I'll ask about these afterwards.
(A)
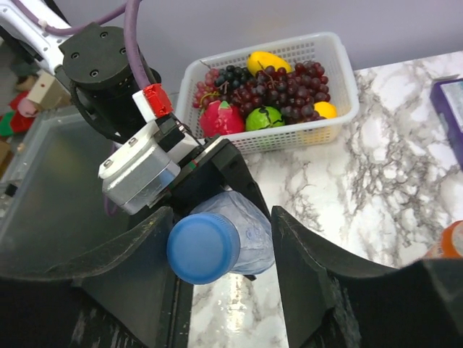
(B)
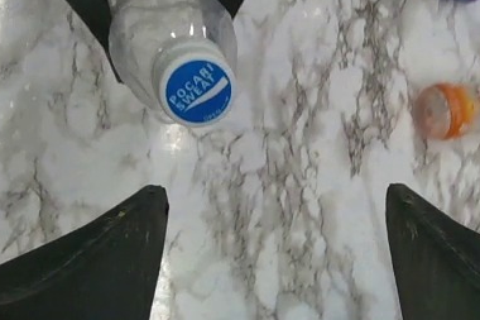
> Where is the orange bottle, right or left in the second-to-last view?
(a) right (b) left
(a) right
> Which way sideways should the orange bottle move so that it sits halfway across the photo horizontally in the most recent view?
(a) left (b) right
(a) left
